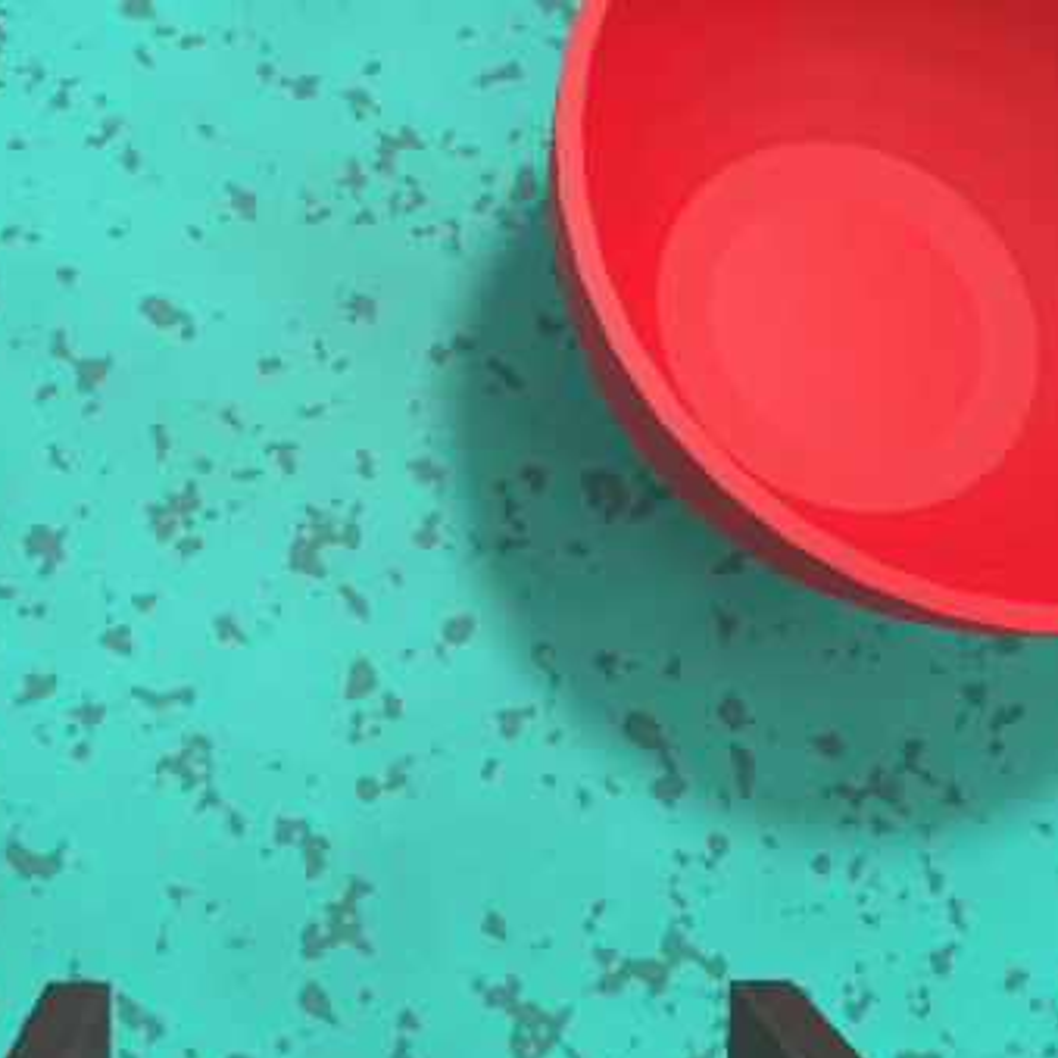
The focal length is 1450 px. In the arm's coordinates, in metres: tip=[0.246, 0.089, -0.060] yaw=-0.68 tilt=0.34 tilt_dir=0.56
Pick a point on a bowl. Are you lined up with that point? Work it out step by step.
Bowl: pixel (975, 291)
Spot straight below the gripper: (384, 1035)
Gap right in the picture ≈ 0.088 m
Gap up in the picture ≈ 0.104 m
Picture right, in the arm's axes = (cos(yaw), sin(yaw)) = (cos(-0.68), sin(-0.68)) = (0.778, -0.629)
Picture up, in the arm's axes = (-sin(yaw), cos(yaw)) = (0.629, 0.778)
Move = gap right × picture right + gap up × picture up = 0.088 × (0.778, -0.629) + 0.104 × (0.629, 0.778) = (0.134, 0.026) m
New position = tip + move = (0.246, 0.089) + (0.134, 0.026) = (0.380, 0.115) m
Length of the move = √(0.134² + 0.026²) = 0.136 m
Lined up (within 0.02 m)? 0.136 ≥ 0.02, so no
